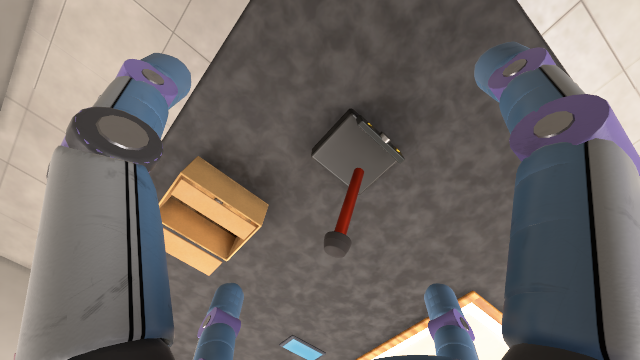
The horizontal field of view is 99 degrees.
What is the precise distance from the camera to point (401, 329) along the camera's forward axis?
1003 mm

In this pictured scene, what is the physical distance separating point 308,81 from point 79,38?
128.1 cm

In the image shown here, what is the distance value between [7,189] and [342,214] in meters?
2.178

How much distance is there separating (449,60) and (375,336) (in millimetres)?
944

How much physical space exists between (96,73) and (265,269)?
1.245 meters

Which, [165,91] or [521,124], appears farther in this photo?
[165,91]

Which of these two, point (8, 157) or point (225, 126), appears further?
point (8, 157)

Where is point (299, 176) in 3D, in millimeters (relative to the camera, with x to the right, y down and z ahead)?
(-53, -9, 715)

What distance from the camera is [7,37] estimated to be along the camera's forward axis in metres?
1.170

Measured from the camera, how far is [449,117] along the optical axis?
2.079 feet

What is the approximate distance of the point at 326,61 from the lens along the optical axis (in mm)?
584

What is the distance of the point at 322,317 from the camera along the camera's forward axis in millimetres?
981

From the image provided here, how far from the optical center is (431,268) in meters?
0.857

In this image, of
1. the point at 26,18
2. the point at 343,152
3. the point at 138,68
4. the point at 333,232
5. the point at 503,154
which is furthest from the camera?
the point at 26,18

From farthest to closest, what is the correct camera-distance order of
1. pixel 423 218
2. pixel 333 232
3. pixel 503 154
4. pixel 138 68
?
pixel 423 218 → pixel 503 154 → pixel 333 232 → pixel 138 68

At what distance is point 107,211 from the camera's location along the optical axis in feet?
0.195

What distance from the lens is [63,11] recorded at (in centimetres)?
118.0

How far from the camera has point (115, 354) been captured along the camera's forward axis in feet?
0.150

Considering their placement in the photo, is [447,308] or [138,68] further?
[447,308]

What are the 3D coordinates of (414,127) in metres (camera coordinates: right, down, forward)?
(0.221, -0.123, 0.647)

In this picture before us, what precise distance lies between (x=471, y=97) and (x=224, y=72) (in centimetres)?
54.3

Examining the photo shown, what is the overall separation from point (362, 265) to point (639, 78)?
5.077 feet

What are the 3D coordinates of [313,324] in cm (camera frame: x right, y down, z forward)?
(-2.3, 52.2, 100.1)
